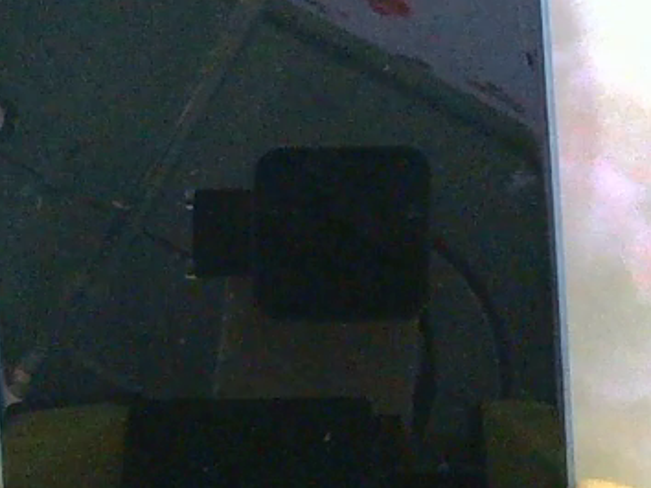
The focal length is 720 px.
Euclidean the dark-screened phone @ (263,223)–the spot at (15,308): 3.4 cm
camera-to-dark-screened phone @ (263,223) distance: 9.1 cm
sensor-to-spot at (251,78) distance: 9.1 cm
